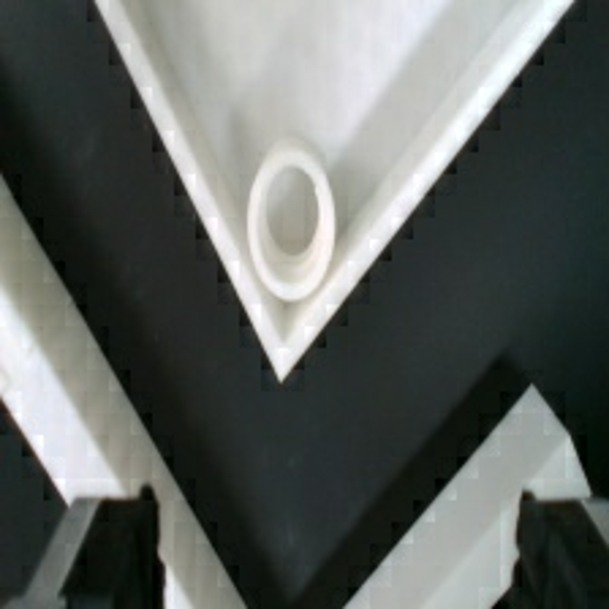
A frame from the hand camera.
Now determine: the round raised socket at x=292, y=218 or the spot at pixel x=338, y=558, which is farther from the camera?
the spot at pixel x=338, y=558

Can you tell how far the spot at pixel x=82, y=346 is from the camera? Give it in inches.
7.0 in

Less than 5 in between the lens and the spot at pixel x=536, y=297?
no

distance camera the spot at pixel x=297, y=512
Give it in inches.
8.1 in

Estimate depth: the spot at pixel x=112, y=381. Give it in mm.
186 mm

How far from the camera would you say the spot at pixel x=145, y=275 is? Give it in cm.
18.3 cm

